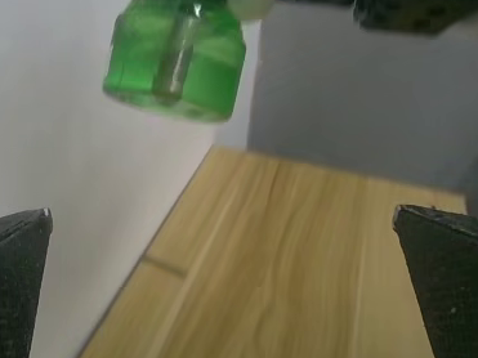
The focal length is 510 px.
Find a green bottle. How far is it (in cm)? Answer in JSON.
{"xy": [178, 48], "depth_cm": 13.0}
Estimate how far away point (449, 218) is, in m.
0.088
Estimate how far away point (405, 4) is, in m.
0.149
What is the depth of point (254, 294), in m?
0.433
